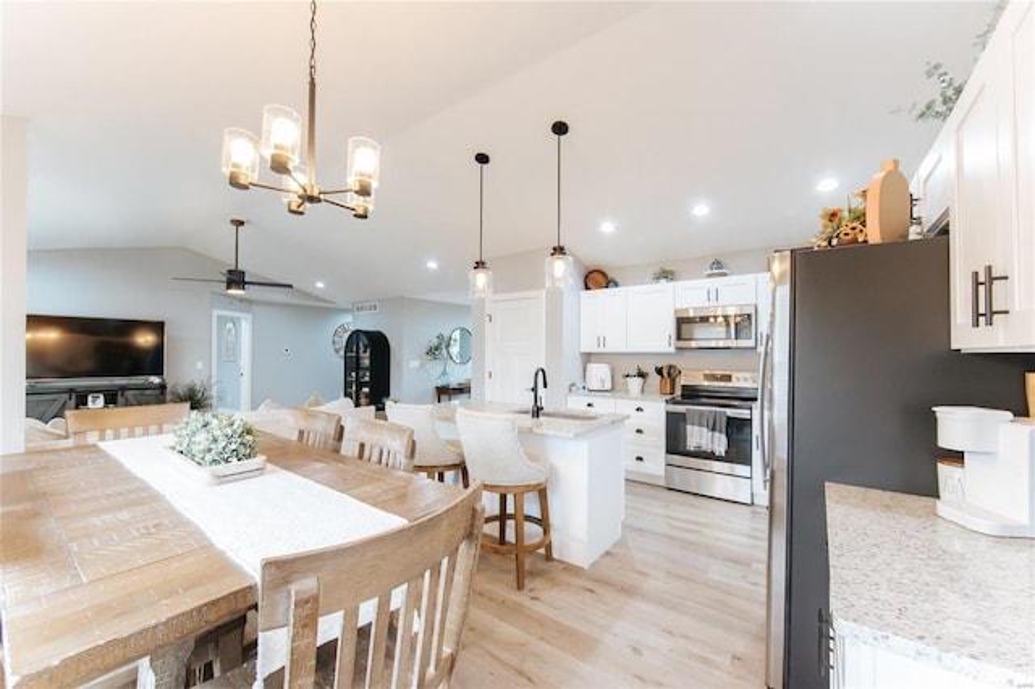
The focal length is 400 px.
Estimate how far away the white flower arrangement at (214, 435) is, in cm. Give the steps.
Edges: (172, 440), (256, 441)
True size ≈ 32.8 cm
Apparent size = √((256 − 172)² + (441 − 440)²) = 84 px
Depth = focal length × true size ÷ apparent size = 400 × 32.8 ÷ 84 = 156.2 cm
